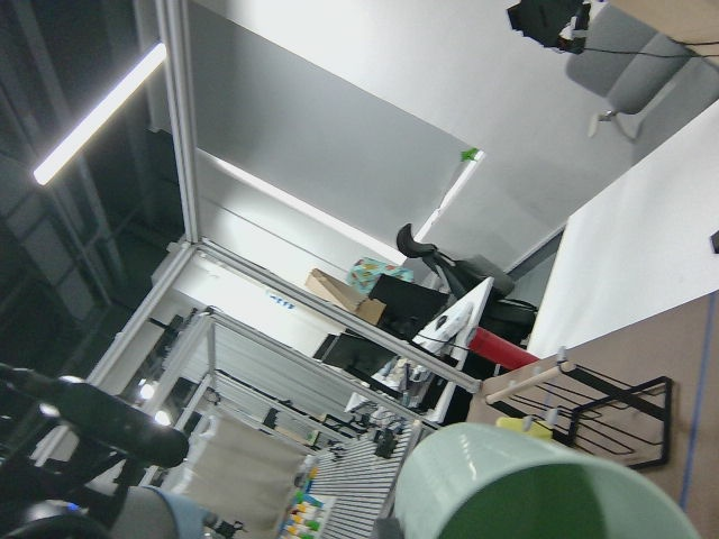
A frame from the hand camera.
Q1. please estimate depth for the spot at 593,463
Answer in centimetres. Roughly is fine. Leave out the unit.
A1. 18

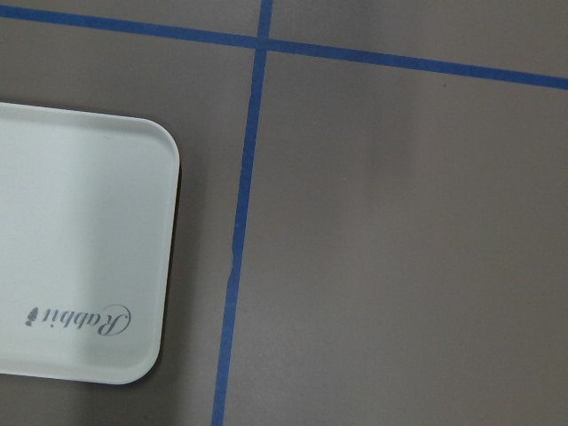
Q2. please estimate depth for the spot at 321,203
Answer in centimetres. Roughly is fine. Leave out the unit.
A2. 36

